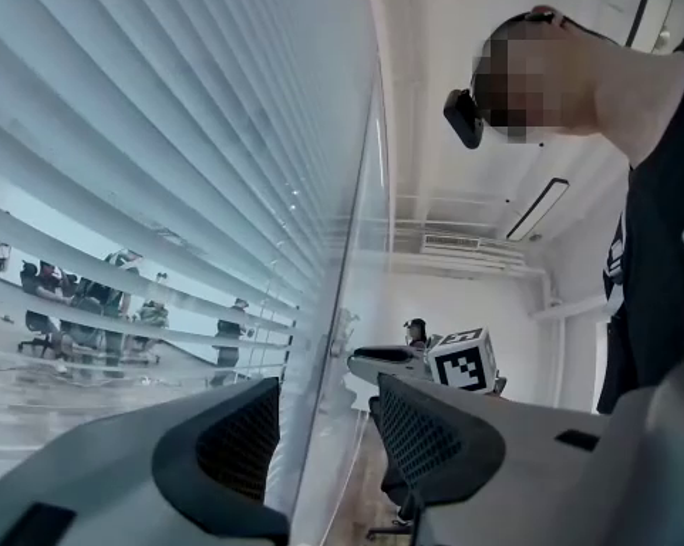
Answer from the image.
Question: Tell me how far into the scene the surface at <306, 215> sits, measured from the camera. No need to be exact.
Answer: 257 mm

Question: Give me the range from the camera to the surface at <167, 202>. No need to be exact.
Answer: 93 mm

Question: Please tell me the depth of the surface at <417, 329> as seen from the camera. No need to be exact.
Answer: 2307 mm

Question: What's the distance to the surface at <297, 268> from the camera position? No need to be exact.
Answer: 253 mm

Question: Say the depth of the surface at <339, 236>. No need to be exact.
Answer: 365 mm

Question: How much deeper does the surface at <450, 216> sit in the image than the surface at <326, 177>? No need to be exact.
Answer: 2820 mm

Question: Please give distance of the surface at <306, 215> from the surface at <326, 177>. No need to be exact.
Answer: 84 mm

